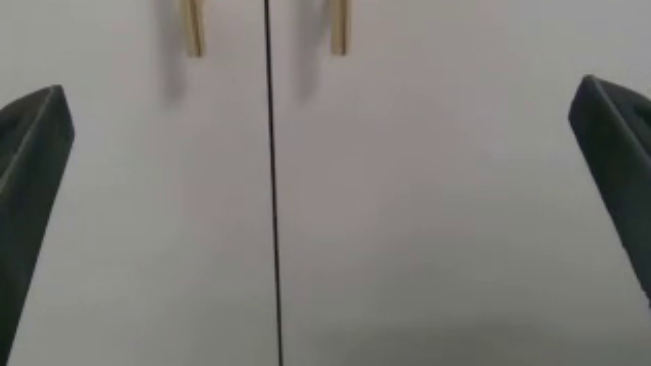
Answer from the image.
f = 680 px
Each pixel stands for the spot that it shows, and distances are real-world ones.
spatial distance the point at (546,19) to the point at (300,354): 0.344 m
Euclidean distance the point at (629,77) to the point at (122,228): 0.353 m
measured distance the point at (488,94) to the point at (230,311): 0.266 m
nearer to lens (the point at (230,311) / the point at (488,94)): The point at (488,94)
